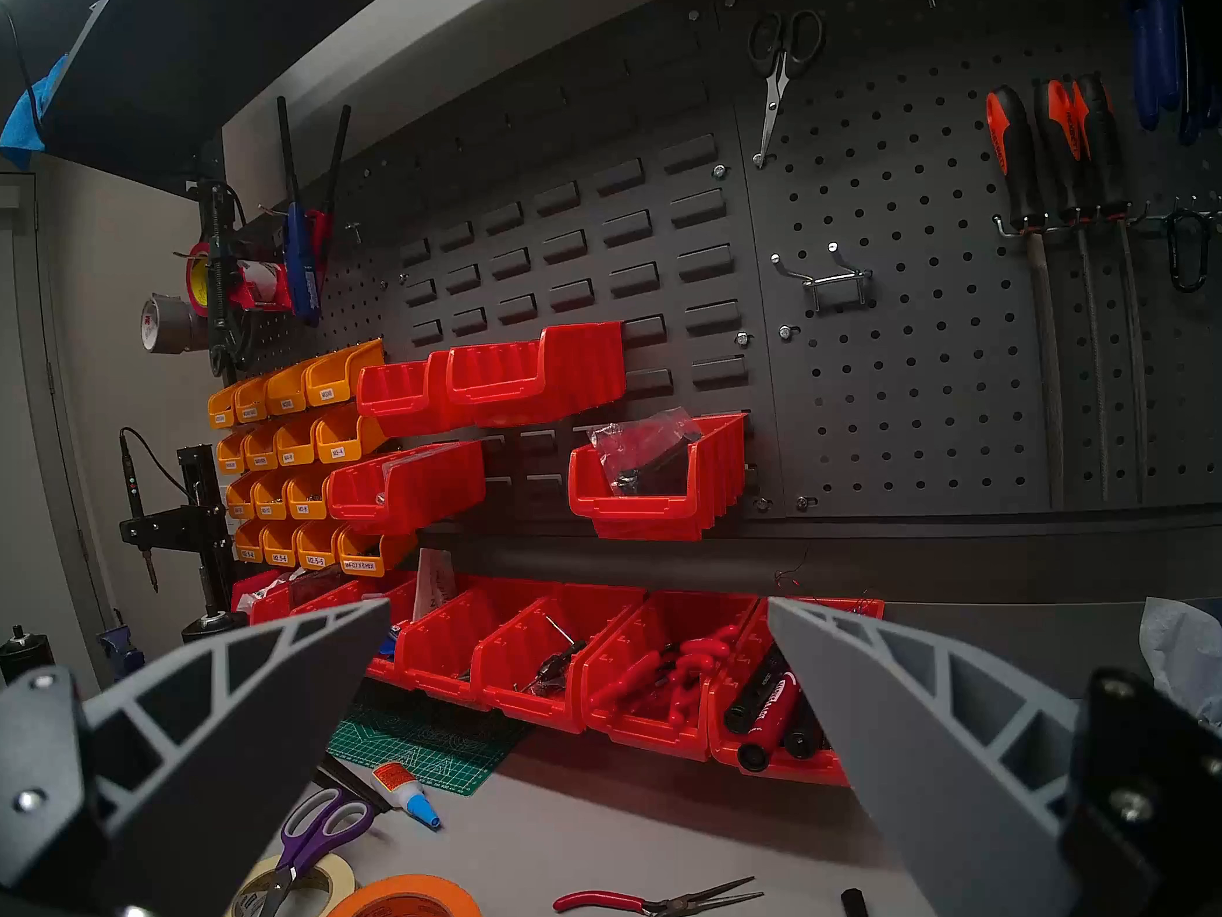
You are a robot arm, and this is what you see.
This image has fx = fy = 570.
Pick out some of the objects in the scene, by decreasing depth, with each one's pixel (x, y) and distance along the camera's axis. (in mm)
orange plastic bin: [339, 434]; 756 mm
orange plastic bin: [330, 378]; 741 mm
red plastic bin: [398, 588]; 677 mm
green cutting mat: [448, 747]; 602 mm
red plastic bin: [405, 492]; 576 mm
red plastic bin: [435, 654]; 575 mm
red plastic bin: [674, 618]; 542 mm
red plastic bin: [508, 658]; 518 mm
red plastic bin: [406, 399]; 512 mm
glue bottle: [404, 790]; 505 mm
red plastic bin: [569, 370]; 464 mm
red plastic bin: [753, 643]; 439 mm
red plastic bin: [716, 461]; 433 mm
black handled scissors: [780, 49]; 394 mm

